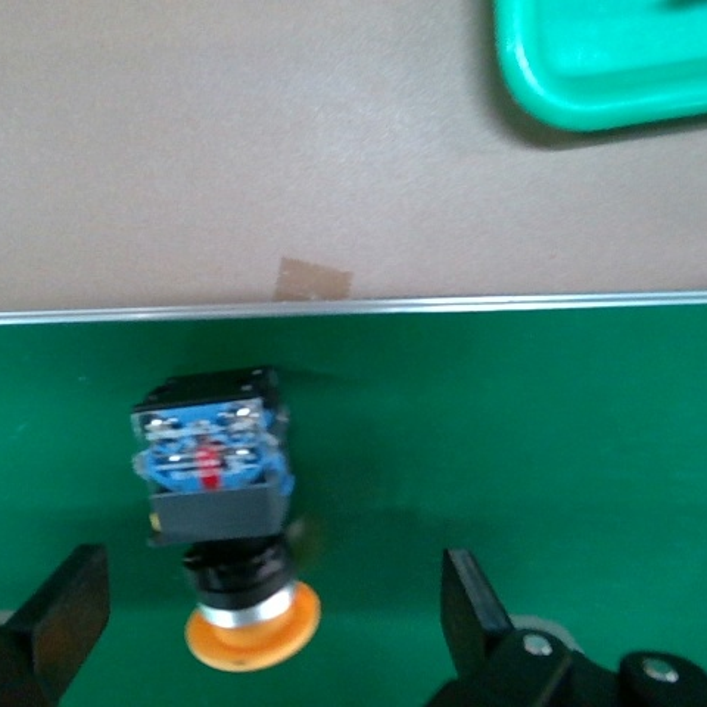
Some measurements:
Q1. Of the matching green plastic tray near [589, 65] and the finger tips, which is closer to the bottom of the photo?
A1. the finger tips

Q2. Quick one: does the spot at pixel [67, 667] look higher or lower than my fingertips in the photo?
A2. lower

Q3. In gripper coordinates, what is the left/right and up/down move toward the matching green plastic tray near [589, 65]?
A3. right by 11.1 centimetres / up by 16.0 centimetres

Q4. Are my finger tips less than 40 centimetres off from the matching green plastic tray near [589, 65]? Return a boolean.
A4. true

